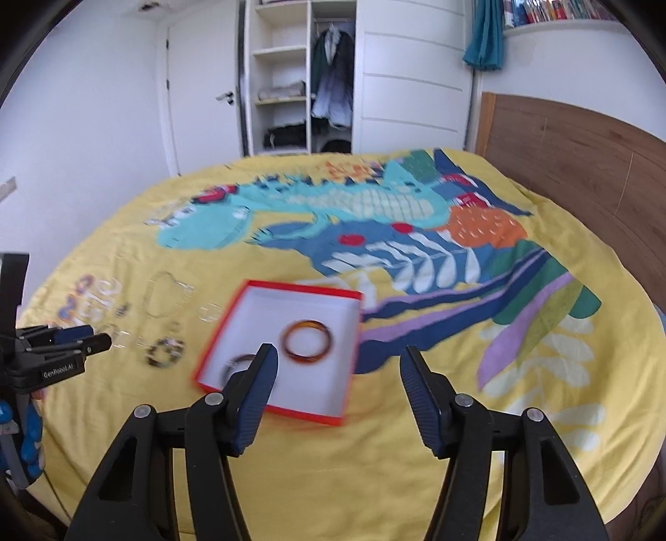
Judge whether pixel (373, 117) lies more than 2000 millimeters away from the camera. no
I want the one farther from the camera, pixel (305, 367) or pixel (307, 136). pixel (307, 136)
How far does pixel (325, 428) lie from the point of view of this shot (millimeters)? roughly 280 millimeters
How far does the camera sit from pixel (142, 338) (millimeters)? roughly 363 millimeters
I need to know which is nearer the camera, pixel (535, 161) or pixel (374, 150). pixel (535, 161)
